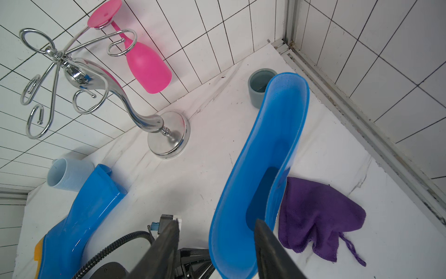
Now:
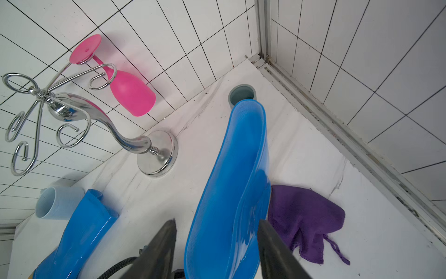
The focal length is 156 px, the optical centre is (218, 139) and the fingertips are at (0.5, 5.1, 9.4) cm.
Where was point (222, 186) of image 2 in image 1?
[249, 170]
